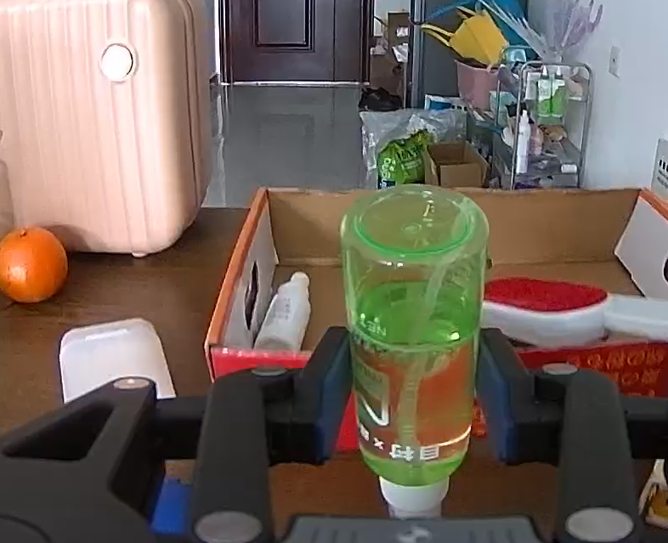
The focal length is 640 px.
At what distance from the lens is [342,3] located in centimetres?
440.9

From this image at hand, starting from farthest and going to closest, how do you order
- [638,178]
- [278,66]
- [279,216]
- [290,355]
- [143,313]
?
[278,66], [638,178], [279,216], [143,313], [290,355]

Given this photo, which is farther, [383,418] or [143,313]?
[143,313]

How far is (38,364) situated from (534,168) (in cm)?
191.1

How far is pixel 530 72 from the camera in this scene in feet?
6.174

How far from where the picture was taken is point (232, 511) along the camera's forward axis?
2.69 inches

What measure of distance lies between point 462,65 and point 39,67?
244.9 centimetres

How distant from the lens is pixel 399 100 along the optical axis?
375.8 centimetres

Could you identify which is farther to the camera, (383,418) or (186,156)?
(186,156)

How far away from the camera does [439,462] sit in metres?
0.146

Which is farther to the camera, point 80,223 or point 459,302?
point 80,223

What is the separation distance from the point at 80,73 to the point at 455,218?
0.426m

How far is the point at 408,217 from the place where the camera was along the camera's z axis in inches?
5.05

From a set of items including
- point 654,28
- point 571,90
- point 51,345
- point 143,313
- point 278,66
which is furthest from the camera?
point 278,66

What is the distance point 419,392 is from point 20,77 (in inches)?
18.24

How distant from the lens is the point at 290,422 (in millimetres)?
102

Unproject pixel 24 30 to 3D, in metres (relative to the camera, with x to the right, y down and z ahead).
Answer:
(-0.254, -0.181, 0.439)

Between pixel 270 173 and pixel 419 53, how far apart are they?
0.937m

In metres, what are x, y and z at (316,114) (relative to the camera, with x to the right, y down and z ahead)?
(-0.121, -1.000, 3.992)

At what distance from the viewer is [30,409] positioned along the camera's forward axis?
0.368 metres

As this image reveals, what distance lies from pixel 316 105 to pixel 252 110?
430 mm

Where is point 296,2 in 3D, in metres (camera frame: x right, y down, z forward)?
(-0.317, -1.980, 4.428)

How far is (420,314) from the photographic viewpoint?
12.0 cm
